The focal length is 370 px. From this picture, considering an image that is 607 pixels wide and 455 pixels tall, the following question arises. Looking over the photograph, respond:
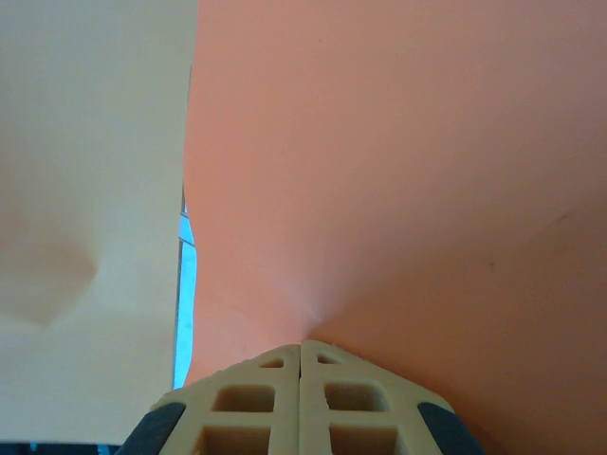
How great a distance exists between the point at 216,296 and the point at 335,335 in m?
0.049

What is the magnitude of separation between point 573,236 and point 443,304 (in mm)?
27

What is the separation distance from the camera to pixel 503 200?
7.0 centimetres

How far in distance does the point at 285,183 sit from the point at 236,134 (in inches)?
0.95

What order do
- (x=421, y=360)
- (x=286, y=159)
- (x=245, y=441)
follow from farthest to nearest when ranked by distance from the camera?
(x=286, y=159), (x=421, y=360), (x=245, y=441)

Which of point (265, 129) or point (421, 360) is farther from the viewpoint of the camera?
point (265, 129)

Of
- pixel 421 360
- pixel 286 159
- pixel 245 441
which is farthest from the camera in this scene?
pixel 286 159

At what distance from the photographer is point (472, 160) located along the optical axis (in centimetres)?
7.3

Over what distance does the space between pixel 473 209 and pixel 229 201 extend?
2.86 inches

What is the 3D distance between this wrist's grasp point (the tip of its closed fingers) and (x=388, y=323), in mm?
24

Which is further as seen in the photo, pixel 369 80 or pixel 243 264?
pixel 243 264

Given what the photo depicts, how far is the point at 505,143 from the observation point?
0.225ft

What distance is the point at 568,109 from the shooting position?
6.2 cm

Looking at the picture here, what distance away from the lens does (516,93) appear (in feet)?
0.218

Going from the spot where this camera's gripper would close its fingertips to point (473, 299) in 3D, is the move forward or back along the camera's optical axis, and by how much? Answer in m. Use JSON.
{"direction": "back", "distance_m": 0.020}

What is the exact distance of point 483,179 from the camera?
0.235ft

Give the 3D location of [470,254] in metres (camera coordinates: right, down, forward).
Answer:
(0.034, 0.006, 0.074)

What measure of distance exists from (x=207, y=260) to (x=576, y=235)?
0.101 metres

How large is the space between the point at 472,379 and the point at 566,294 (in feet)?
0.080

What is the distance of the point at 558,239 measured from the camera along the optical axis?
0.064 m

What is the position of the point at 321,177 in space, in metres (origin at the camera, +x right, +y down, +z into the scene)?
(0.005, -0.012, 0.097)

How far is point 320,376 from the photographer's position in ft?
0.239

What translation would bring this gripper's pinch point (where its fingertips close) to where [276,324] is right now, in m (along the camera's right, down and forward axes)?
(-0.008, -0.005, 0.014)

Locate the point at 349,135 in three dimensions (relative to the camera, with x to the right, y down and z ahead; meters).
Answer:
(0.012, -0.022, 0.091)

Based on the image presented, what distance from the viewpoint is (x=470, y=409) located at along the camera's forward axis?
0.074 metres

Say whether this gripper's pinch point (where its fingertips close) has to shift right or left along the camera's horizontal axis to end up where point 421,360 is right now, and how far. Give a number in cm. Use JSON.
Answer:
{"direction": "right", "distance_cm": 2.5}
